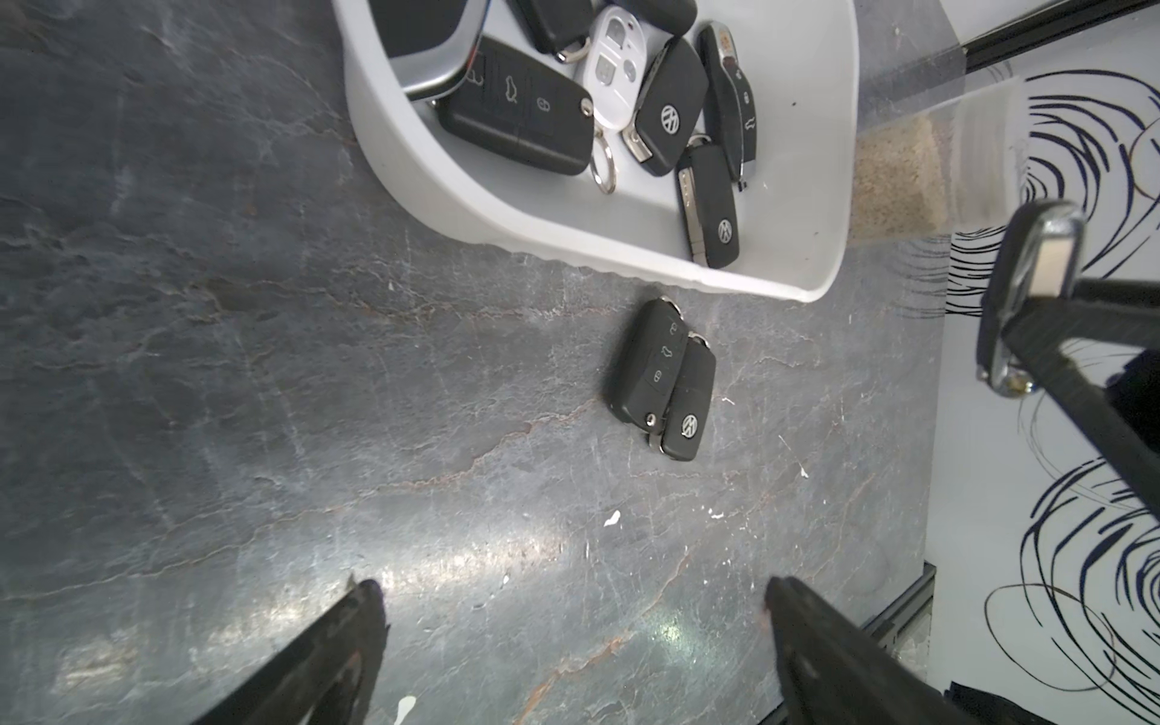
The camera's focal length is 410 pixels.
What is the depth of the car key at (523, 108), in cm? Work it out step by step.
Actual span ≈ 3.7 cm
Edges: (502, 155), (544, 65)
Apparent span = √((544 - 502)² + (155 - 65)²) = 99 px
Depth = focal length · actual span / apparent span = 410 · 3.7 / 99 = 15.3 cm
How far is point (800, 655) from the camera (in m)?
0.08
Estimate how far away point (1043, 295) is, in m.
0.14
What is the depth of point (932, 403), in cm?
57.6
